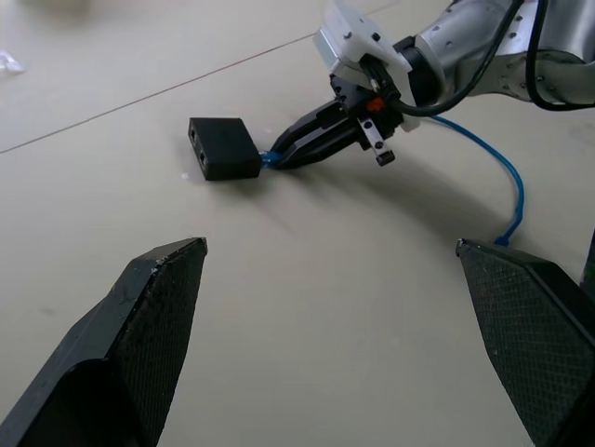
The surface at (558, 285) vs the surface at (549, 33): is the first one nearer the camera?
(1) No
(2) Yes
2
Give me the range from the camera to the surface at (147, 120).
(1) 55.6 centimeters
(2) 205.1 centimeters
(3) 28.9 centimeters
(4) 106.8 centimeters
3
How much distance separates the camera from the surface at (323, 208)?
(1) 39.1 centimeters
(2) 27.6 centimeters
2
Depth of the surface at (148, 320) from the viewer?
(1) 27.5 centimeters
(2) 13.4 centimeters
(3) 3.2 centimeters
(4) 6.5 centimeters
4
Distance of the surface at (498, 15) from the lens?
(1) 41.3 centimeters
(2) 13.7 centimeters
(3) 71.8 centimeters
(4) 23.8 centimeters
4
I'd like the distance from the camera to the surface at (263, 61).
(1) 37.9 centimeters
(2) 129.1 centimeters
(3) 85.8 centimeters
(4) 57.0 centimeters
1
